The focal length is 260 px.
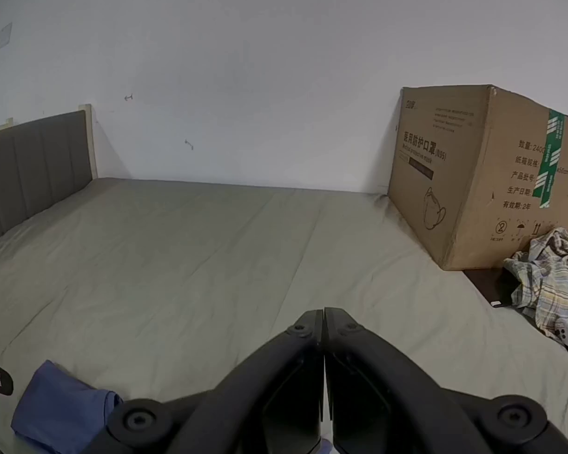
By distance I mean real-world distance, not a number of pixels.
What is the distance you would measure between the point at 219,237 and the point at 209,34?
33.34 inches

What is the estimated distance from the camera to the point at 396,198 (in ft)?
3.383

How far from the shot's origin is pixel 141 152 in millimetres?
1161

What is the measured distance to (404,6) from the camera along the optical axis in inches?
29.49

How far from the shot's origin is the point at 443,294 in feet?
1.769

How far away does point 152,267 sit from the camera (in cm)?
60.4

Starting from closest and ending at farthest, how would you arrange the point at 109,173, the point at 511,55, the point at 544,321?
the point at 544,321 < the point at 511,55 < the point at 109,173

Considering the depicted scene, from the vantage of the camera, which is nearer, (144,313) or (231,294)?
(144,313)

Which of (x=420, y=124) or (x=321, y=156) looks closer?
(x=420, y=124)

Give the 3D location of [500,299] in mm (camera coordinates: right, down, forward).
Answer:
(525, 203, 493)

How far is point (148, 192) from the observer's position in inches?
41.15

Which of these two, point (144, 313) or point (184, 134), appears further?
point (184, 134)

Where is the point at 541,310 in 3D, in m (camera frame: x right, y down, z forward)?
(0.559, 0.215, 0.381)

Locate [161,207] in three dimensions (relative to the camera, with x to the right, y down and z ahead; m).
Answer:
(-0.452, -0.061, 0.911)

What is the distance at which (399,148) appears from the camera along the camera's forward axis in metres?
1.001

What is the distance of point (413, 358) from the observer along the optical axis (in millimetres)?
393

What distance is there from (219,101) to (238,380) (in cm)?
114.8

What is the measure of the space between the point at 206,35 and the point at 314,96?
54.9 cm

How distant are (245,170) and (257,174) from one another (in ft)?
0.188

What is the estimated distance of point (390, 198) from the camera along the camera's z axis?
111.1 centimetres

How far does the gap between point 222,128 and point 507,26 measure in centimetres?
146.2

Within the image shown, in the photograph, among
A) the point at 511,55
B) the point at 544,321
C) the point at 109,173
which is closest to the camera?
the point at 544,321

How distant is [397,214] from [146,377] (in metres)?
0.935
